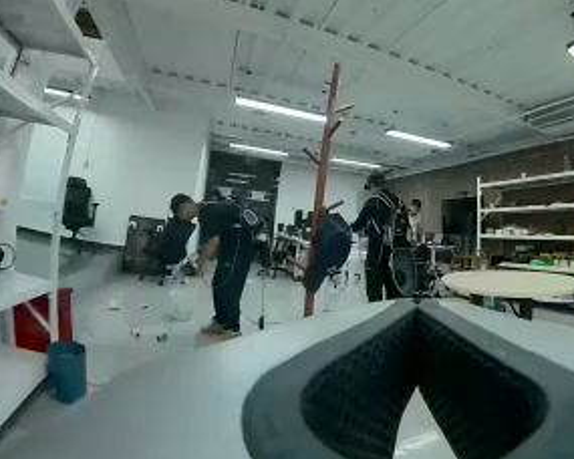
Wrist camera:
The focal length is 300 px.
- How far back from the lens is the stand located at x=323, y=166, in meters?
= 1.065
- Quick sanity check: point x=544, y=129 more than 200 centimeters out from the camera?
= yes
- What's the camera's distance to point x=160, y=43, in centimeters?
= 331.2
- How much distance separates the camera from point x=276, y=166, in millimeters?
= 5858
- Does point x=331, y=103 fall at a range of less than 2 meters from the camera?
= yes
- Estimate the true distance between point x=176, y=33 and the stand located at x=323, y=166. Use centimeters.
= 302.7
